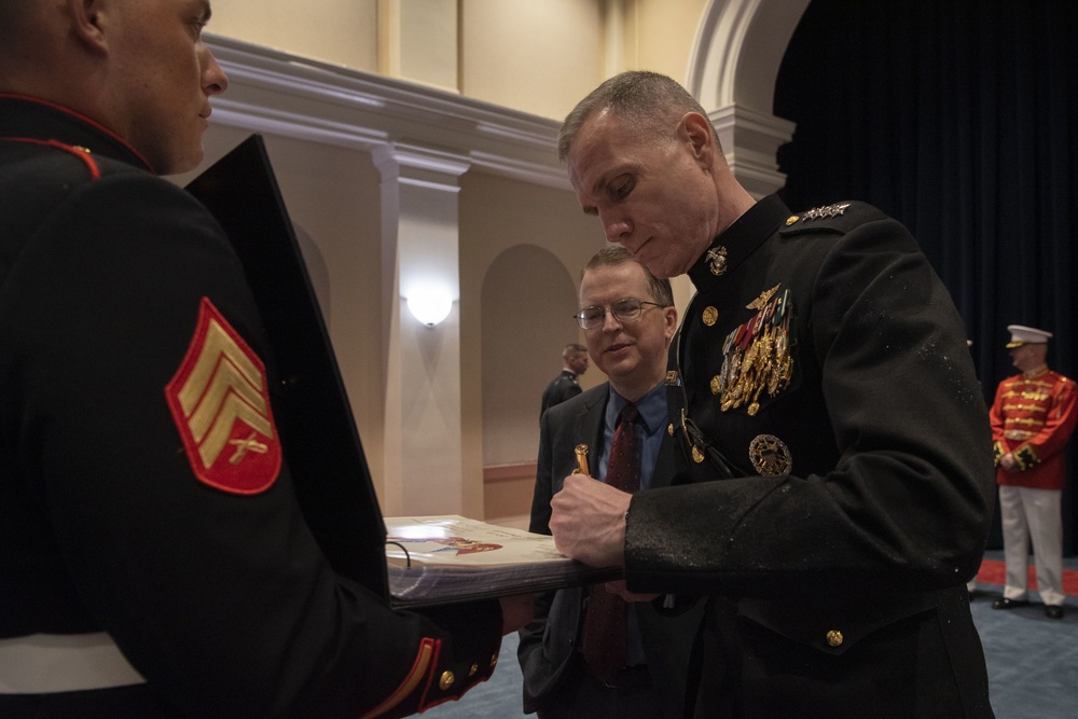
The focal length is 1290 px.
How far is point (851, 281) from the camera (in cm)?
160.0
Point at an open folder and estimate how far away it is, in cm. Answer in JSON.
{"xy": [475, 562], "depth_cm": 150.5}
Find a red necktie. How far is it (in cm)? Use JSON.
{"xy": [598, 598], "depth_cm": 217.6}
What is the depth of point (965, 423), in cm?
152.1
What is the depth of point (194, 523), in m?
1.29
